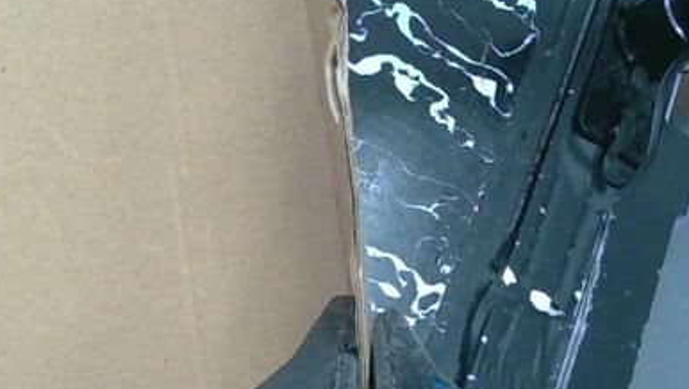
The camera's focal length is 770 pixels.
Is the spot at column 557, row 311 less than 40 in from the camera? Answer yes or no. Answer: yes
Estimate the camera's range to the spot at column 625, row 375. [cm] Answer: around 53.0 cm
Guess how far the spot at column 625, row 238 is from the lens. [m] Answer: around 0.556 m
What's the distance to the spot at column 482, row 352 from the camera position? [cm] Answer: around 50.3 cm
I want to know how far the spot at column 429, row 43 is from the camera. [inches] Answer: around 21.3 in
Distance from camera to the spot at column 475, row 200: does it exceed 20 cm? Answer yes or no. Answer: yes
